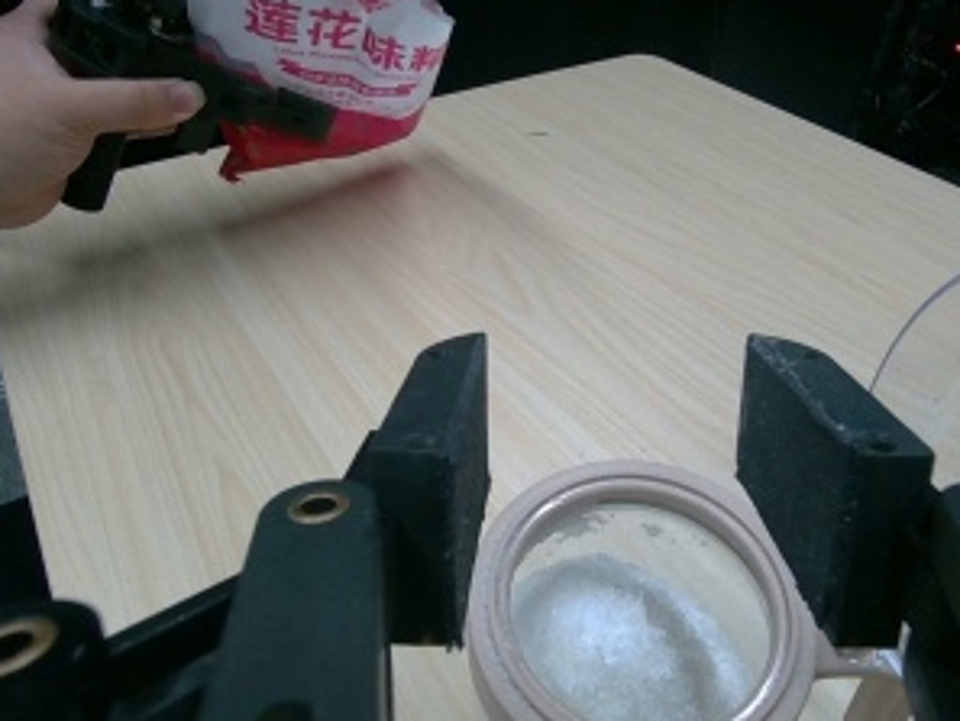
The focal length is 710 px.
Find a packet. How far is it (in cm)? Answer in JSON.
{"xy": [331, 27], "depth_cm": 36.2}
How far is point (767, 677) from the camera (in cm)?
14.7
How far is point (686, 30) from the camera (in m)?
1.557
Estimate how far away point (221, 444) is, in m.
0.307
